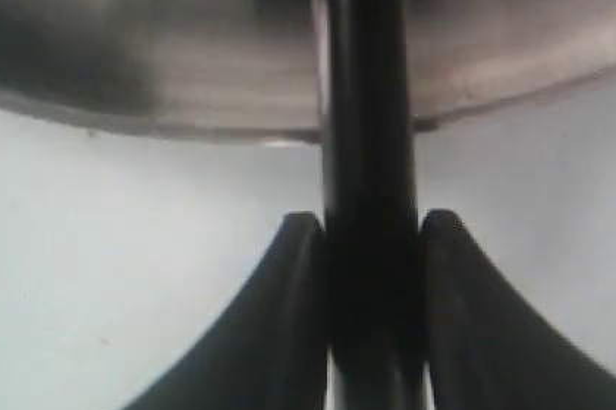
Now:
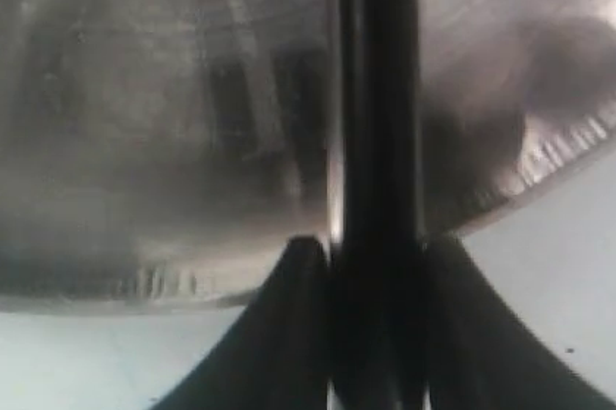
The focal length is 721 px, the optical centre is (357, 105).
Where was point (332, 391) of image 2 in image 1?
on the gripper
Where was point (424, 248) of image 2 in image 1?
on the gripper
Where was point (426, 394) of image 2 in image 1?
on the gripper
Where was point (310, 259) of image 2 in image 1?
on the gripper
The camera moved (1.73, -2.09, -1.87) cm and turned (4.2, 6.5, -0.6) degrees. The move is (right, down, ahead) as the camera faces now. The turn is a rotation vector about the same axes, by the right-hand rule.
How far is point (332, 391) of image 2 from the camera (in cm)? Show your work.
In image 1: it moves with the camera, so can't triangulate
Depth by eye ≈ 10.2 cm
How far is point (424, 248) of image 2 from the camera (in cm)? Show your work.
In image 1: it moves with the camera, so can't triangulate
Depth by eye ≈ 10.5 cm
